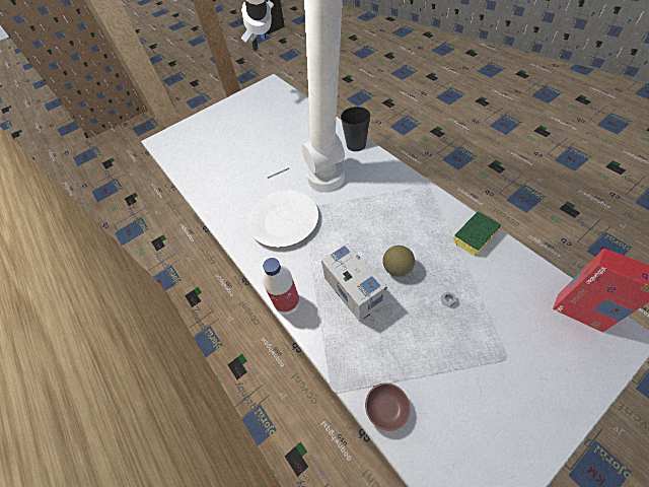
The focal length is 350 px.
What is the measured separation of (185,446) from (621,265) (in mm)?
792

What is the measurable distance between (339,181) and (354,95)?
1627 millimetres

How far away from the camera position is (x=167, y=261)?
67.14 inches

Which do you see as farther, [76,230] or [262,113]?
[262,113]

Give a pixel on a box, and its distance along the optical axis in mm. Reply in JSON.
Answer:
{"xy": [605, 290], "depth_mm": 584}

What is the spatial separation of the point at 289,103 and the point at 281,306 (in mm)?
739

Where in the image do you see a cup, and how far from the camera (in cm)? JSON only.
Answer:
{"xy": [355, 132], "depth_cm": 93.6}

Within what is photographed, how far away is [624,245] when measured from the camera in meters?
1.52

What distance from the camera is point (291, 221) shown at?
87.4 cm

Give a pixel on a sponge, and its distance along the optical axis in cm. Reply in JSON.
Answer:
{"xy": [477, 232], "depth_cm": 77.4}

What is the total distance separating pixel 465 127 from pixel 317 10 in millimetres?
1753

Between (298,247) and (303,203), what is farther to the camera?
(303,203)

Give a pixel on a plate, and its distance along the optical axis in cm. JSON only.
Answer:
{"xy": [283, 218], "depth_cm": 88.2}

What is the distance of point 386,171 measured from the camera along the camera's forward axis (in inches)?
37.23

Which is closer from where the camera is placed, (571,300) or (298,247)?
(571,300)

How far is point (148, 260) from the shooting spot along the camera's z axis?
5.643 feet

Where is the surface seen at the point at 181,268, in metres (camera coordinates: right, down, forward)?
(-0.679, 0.118, 1.675)

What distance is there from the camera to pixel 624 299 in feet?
1.89

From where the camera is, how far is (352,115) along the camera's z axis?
3.193ft

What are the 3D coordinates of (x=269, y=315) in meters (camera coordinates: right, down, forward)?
(-0.234, 0.302, 1.496)

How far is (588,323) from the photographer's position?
663mm
